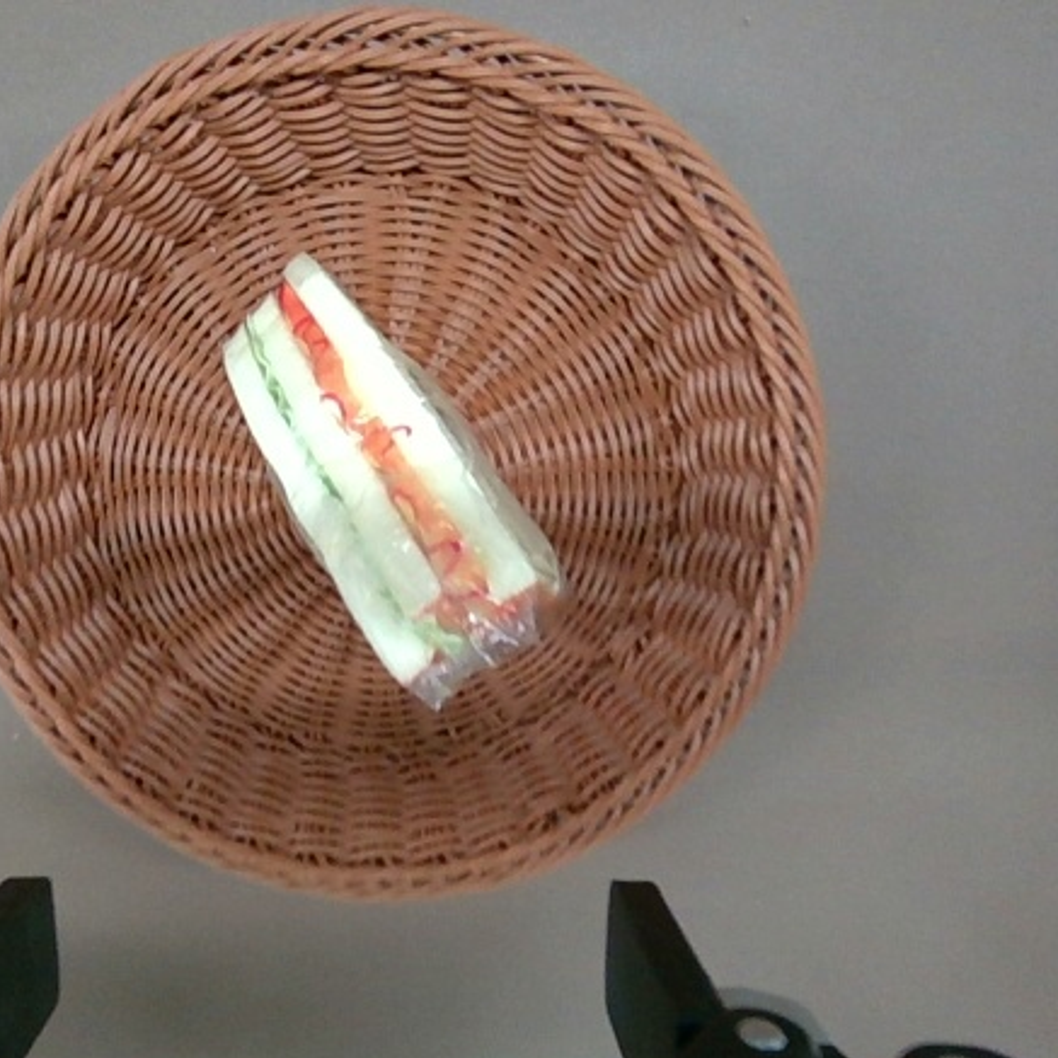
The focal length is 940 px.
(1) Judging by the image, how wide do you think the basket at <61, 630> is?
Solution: roughly 28.8 centimeters
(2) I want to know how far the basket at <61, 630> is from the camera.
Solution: roughly 34.1 centimeters
